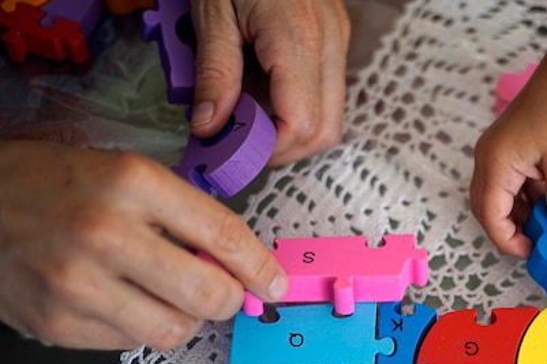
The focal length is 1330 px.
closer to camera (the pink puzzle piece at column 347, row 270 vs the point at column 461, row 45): the pink puzzle piece at column 347, row 270
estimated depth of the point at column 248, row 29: 77 centimetres
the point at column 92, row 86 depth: 84 centimetres
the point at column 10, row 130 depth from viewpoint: 82 centimetres
